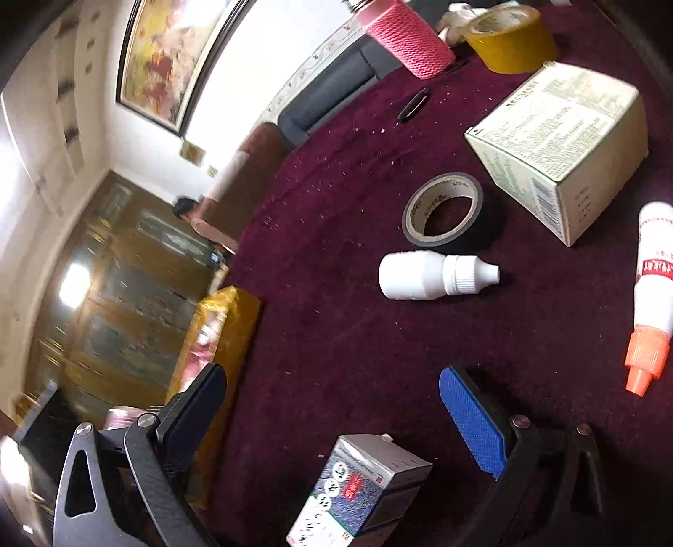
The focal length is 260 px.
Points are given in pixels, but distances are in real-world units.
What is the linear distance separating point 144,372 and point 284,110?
3.16 m

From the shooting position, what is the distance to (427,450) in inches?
3.98

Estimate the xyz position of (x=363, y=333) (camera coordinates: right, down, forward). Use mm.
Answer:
(21, 29, 172)

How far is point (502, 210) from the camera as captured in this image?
0.12 meters

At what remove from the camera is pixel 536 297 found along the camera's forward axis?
91mm

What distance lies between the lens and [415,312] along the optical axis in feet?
0.48

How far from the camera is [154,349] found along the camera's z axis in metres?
2.59

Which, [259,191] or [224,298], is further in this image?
[259,191]

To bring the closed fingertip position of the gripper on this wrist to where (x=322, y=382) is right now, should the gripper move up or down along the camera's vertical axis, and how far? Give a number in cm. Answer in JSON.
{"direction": "down", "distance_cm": 3.1}

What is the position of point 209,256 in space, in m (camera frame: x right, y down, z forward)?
(-1.695, -0.459, 3.250)

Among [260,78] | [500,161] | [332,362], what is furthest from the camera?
[260,78]

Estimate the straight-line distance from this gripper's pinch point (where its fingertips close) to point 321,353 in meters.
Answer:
0.07

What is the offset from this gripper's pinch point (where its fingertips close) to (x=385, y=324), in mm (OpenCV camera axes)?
(32, -15, 32)

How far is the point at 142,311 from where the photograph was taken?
2566 mm

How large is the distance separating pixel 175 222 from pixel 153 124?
1514 mm

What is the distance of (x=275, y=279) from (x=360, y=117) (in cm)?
31.7

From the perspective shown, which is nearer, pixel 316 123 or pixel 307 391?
pixel 307 391

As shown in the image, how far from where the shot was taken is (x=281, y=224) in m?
0.43

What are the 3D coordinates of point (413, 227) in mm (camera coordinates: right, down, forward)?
(50, -39, 151)

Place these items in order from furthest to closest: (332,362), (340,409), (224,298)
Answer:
(224,298) → (332,362) → (340,409)

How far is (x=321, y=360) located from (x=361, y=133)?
328 mm

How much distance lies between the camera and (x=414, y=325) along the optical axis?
0.469 ft

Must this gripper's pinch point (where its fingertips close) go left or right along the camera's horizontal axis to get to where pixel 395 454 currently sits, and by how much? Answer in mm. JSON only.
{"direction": "right", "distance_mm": 27}

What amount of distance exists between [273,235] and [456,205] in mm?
338

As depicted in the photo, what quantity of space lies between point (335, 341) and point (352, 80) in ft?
4.62

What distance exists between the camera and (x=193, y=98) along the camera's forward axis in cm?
143.6

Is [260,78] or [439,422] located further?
[260,78]
